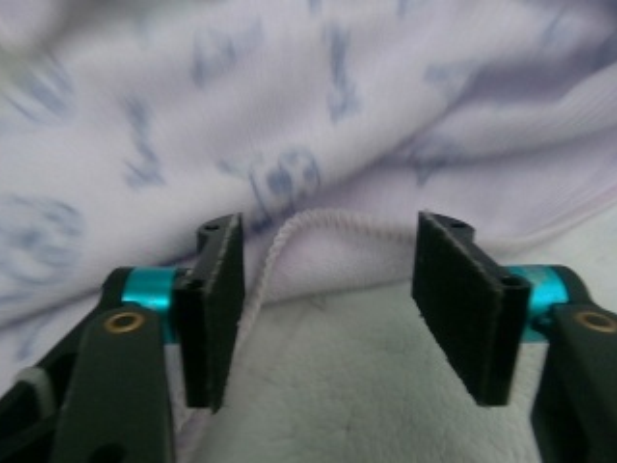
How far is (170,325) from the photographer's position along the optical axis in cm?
7.0

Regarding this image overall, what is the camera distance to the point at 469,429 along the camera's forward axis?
0.329ft

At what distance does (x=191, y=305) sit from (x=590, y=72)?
0.118 meters

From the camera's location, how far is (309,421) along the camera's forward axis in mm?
105

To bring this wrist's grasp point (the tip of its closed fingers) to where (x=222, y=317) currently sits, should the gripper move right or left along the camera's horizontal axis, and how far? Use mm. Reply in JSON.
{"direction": "left", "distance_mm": 18}

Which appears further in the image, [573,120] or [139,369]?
[573,120]

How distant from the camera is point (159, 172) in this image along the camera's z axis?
12.5 centimetres

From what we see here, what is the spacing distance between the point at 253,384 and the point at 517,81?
109 millimetres

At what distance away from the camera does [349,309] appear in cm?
11.6

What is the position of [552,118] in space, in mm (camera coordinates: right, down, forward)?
(61, -29, 109)

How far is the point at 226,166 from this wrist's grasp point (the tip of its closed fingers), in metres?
0.038

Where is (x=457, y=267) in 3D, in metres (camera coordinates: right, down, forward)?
(0.026, 0.006, 0.076)

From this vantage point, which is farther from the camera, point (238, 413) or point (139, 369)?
point (238, 413)

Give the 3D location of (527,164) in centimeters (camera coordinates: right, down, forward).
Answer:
(5.6, -1.7, 11.0)

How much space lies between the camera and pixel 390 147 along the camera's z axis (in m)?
0.117

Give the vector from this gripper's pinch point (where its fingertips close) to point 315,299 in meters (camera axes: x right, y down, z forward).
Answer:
(-0.001, 0.012, 0.003)

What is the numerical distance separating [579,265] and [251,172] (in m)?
0.091

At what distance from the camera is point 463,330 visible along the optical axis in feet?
0.240

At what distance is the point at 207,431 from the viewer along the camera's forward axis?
10.6 centimetres

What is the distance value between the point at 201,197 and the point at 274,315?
0.039 meters

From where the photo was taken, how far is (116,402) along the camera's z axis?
0.159 feet

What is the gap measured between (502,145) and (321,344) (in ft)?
0.230

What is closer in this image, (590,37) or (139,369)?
(139,369)

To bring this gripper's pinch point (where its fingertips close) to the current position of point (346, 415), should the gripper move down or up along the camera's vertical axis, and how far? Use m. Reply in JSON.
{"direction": "down", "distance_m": 0.039}

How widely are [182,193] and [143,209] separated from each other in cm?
1.2
